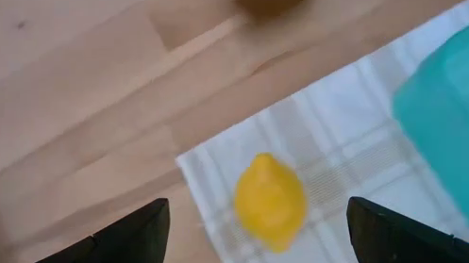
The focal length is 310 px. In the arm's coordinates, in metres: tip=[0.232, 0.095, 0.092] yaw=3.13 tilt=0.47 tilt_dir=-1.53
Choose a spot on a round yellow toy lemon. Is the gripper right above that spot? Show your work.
Round yellow toy lemon: at (269, 192)
Where the gripper would land: (244, 206)
Error right in the image: about 0.014 m
Error up in the image: about 0.007 m
Image right, in the arm's axes = (cos(yaw), sin(yaw)) = (cos(3.13), sin(3.13)) = (-1.000, 0.012)
Image up, in the arm's axes = (-sin(yaw), cos(yaw)) = (-0.012, -1.000)
Move = error right * image right + error up * image up = 0.014 * (-1.000, 0.012) + 0.007 * (-0.012, -1.000) = (-0.014, -0.007) m
Goal = tip + move = (0.232, 0.095) + (-0.014, -0.007) = (0.218, 0.088) m
Distance to move = sqrt((-0.014)^2 + (-0.007)^2) = 0.016 m
Lined up (within 0.02 m)? 0.016 < 0.02, so yes
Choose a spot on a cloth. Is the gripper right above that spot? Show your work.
Cloth: at (327, 130)
Where the gripper would land: (244, 206)
Error right in the image: about 0.058 m
Error up in the image: about 0.050 m
Image right, in the arm's axes = (cos(yaw), sin(yaw)) = (cos(3.13), sin(3.13)) = (-1.000, 0.012)
Image up, in the arm's axes = (-sin(yaw), cos(yaw)) = (-0.012, -1.000)
Move = error right * image right + error up * image up = 0.058 * (-1.000, 0.012) + 0.050 * (-0.012, -1.000) = (-0.059, -0.049) m
Goal = tip + move = (0.232, 0.095) + (-0.059, -0.049) = (0.173, 0.046) m
Distance to move = sqrt((-0.059)^2 + (-0.049)^2) = 0.077 m
Lined up (within 0.02 m)? 0.077 >= 0.02, so no
